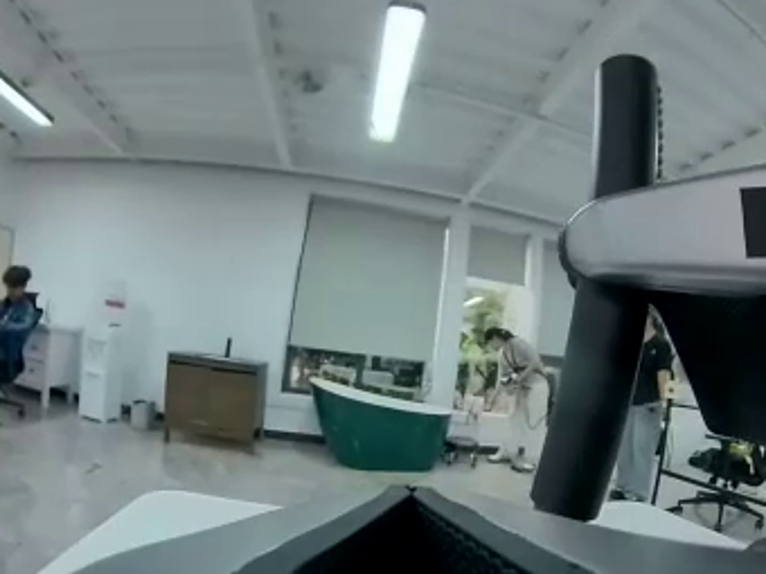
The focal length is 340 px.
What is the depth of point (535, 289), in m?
3.750
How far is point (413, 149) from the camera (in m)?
2.946
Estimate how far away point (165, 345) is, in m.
2.879
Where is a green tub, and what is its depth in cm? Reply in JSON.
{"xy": [384, 419], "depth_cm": 256.8}
